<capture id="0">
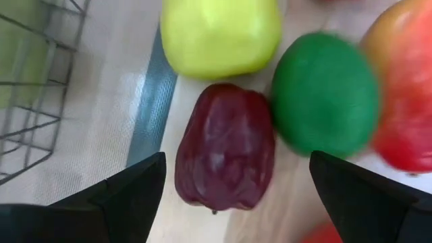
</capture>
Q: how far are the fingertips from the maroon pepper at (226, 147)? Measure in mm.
18
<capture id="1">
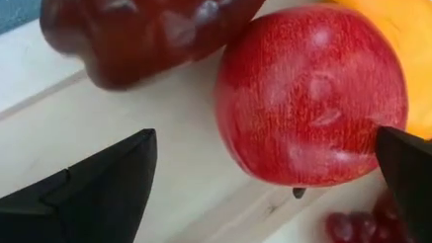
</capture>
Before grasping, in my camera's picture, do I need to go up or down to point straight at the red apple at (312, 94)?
up
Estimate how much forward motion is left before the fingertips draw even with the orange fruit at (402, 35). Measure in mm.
57
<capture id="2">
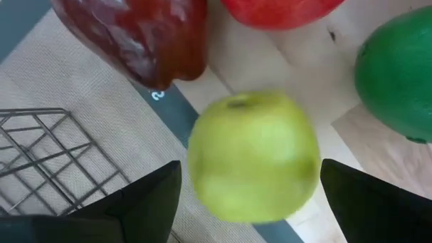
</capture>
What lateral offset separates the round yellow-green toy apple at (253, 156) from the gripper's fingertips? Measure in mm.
right by 1
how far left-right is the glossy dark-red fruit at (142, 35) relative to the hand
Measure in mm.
left by 50
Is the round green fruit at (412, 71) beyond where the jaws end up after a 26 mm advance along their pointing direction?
Nope.
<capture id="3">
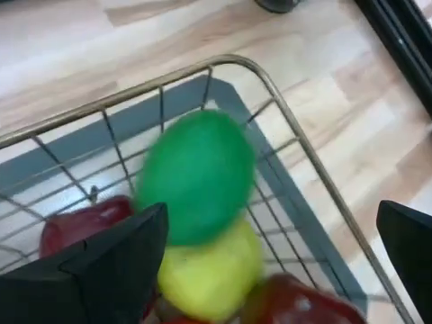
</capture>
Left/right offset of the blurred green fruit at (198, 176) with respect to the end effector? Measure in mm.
left by 35
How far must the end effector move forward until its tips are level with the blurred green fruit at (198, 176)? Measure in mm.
41
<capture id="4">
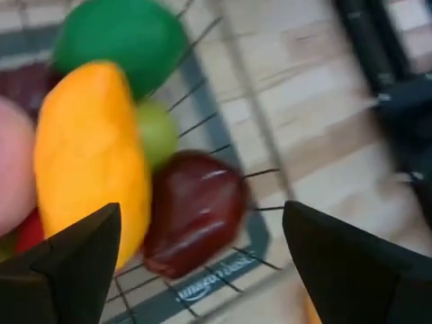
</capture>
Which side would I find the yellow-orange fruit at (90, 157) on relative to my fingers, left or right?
left
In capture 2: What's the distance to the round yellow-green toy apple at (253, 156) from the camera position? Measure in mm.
108
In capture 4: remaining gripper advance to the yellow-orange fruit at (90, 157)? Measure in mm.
45
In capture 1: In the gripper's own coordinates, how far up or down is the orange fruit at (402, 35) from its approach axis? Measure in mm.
up by 26
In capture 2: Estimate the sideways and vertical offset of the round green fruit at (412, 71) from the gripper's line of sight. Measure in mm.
right by 75, then up by 45
